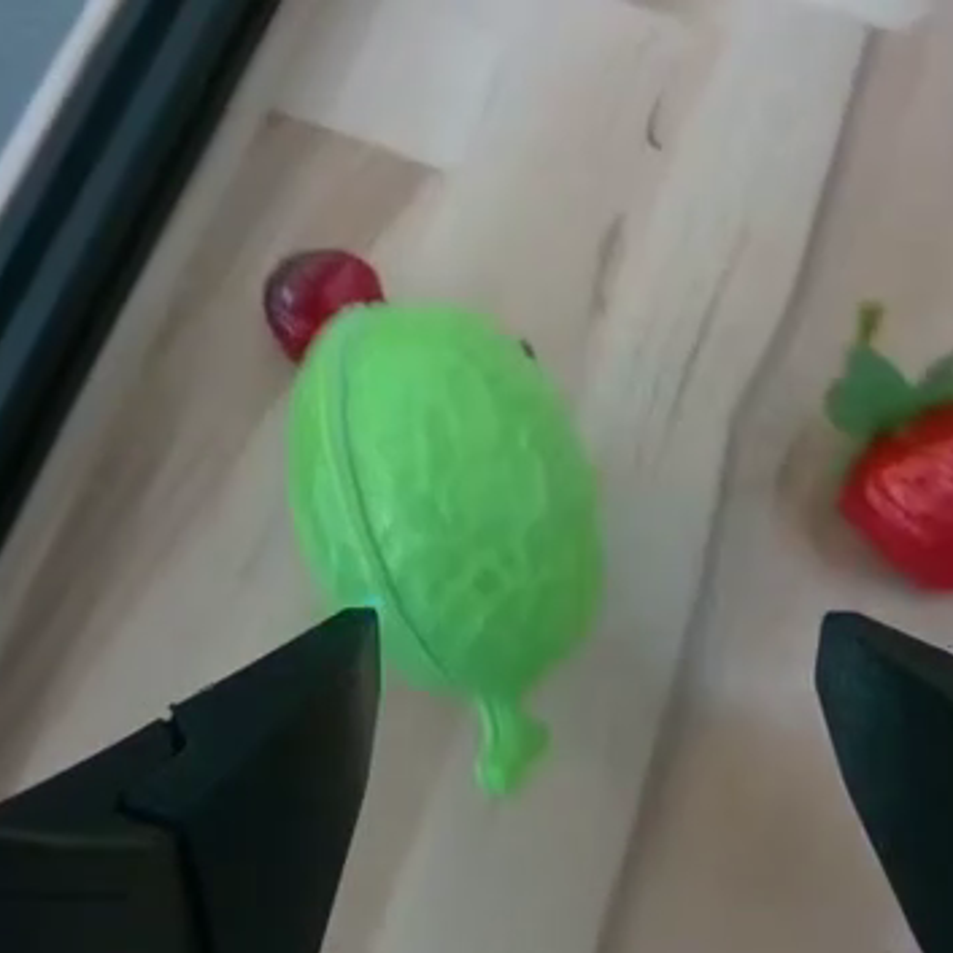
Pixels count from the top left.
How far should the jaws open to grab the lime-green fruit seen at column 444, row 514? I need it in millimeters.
48
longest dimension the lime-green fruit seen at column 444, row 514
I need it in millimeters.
70
